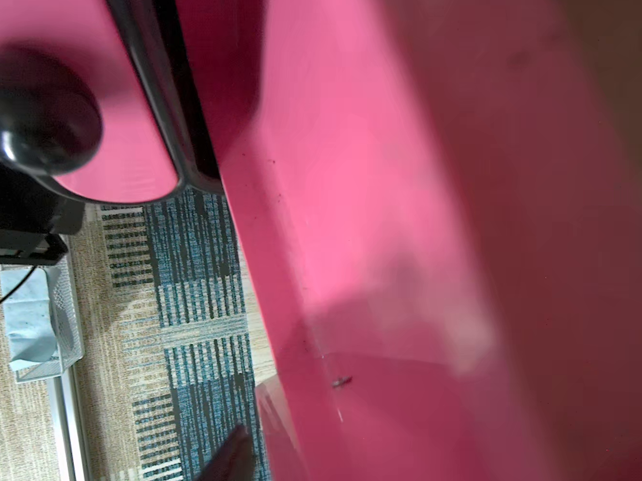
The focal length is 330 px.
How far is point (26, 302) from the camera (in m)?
0.413
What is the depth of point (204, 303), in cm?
58.8
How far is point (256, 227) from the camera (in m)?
0.166
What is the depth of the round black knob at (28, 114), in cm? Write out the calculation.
Actual size: about 2.8 cm
Edges: (1, 159), (60, 63)
Apparent size = sqrt((60 - 1)^2 + (159 - 63)^2) = 113 px
Distance from the camera = focal length * actual size / apparent size = 330 * 2.8 / 113 = 8.2 cm
